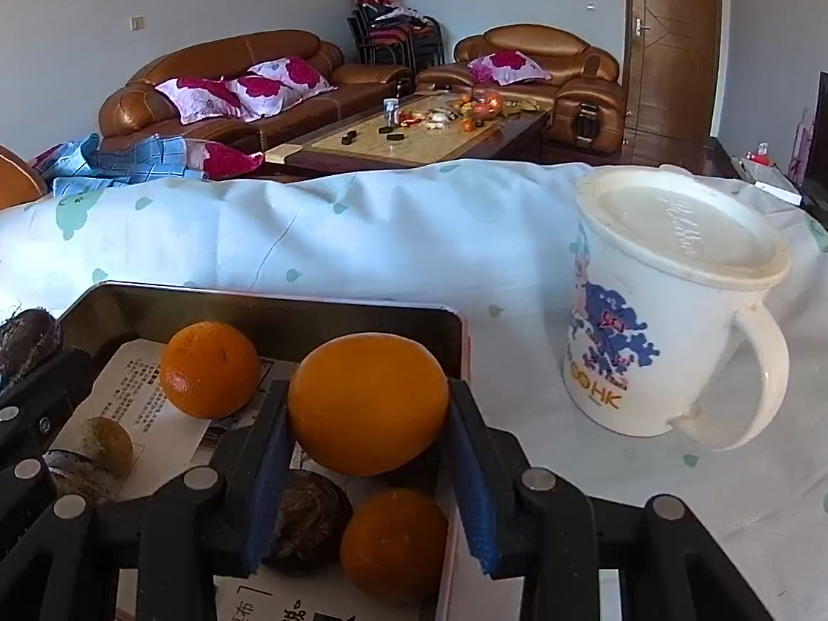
how wide would u say the orange near (366, 398) is
(Unit: metres)
Answer: About 0.037m, judging by the image.
Say which is more distant from the camera: the white plastic mug near (679, 265) or the orange near (366, 398).
Answer: The white plastic mug is further.
What is the distance between the camera and the tray near (113, 315) (metres)?
Answer: Looks like 0.230m.
please estimate depth for the patterned white cloth near (418, 236)
(Unit: metres)
Answer: It's roughly 0.254m from the lens.
